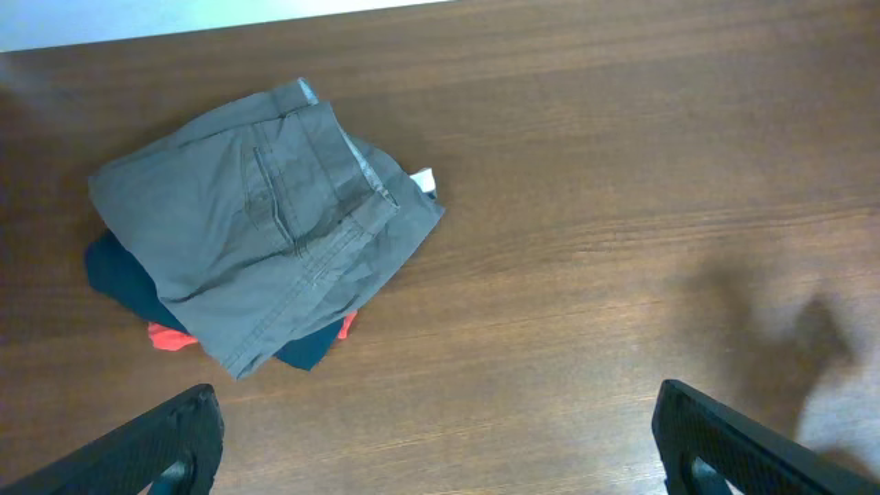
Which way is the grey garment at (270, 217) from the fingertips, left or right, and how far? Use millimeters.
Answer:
169 left
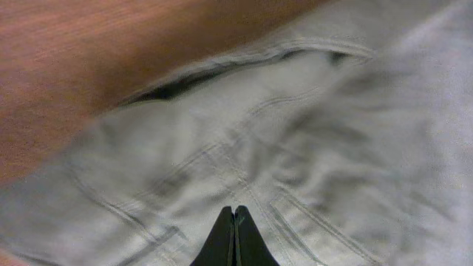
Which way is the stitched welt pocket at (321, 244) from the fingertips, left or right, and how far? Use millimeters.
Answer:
63 right
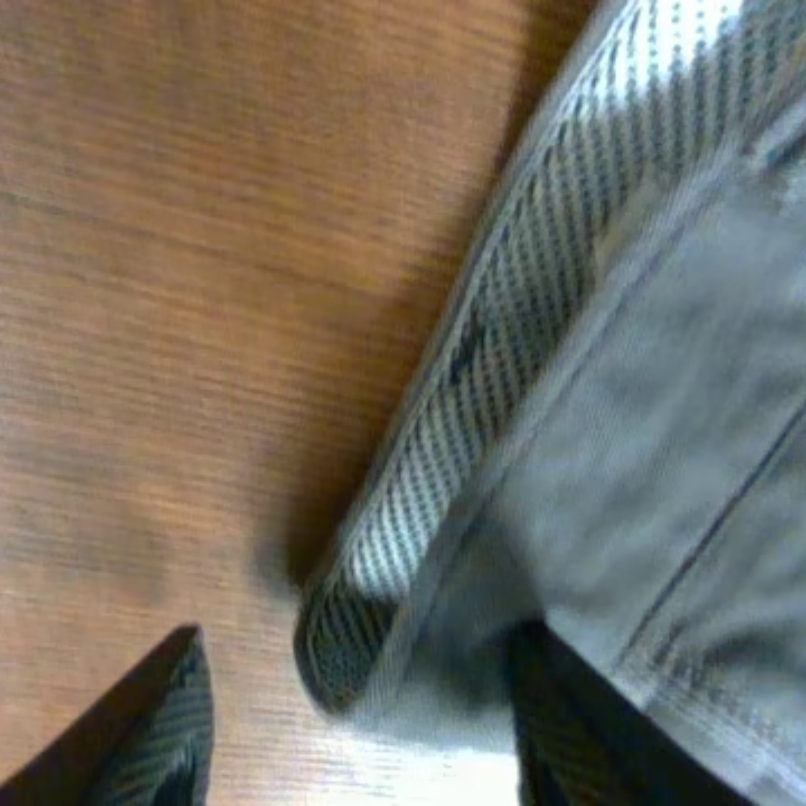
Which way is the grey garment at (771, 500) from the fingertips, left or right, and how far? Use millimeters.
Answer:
58 right
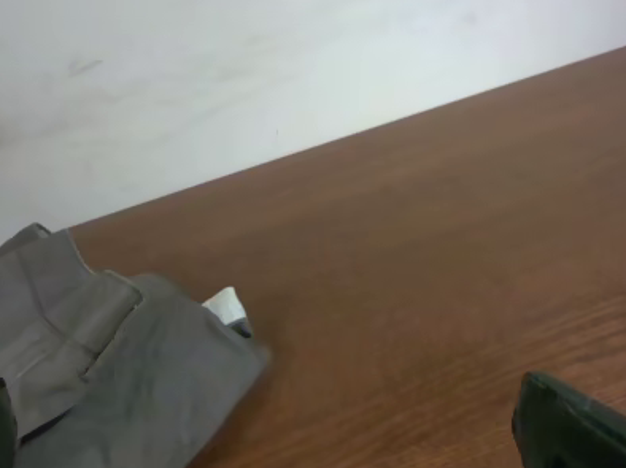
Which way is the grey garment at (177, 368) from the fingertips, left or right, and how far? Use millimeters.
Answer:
50 left
